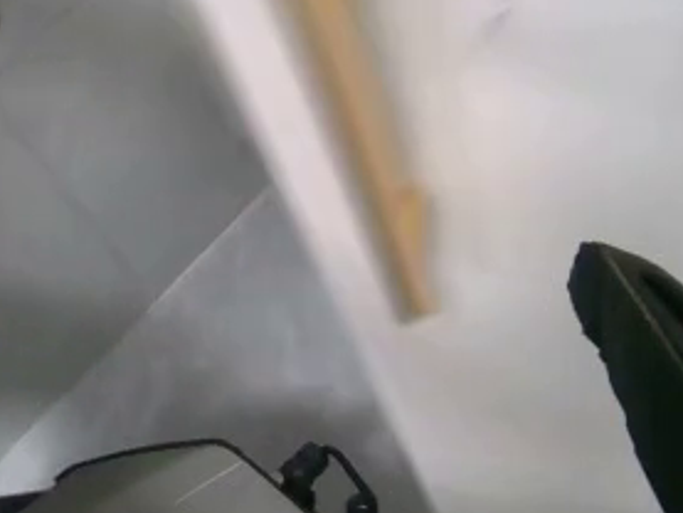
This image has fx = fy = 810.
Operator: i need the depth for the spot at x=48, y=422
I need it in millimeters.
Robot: 977 millimeters
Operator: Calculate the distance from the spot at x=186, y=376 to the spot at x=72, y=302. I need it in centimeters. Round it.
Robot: 16 centimeters
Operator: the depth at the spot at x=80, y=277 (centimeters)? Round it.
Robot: 93 centimeters
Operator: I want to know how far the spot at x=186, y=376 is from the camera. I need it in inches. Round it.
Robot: 38 inches
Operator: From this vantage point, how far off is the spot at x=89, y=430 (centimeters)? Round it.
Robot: 95 centimeters
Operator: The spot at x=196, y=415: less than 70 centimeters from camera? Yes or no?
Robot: no
